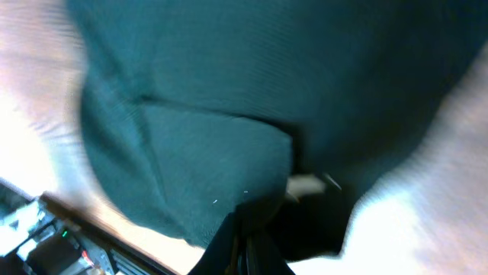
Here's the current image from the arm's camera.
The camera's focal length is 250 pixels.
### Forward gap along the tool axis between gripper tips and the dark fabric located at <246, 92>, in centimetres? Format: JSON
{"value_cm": 9.7}

